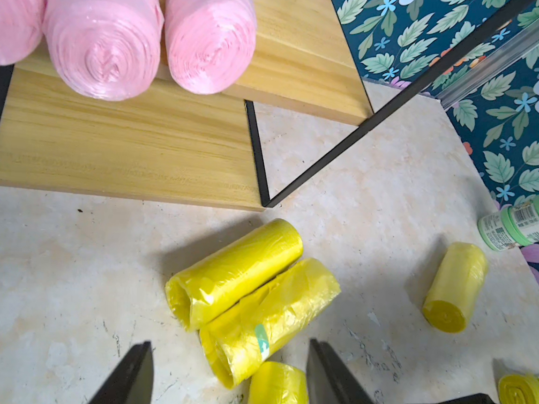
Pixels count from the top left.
Along the horizontal axis, is the yellow roll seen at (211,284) to the left of the gripper? Answer in JSON. Answer: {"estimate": true}
Would moving the gripper left take it toward the teal sticker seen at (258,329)? Answer in JSON. Answer: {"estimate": false}
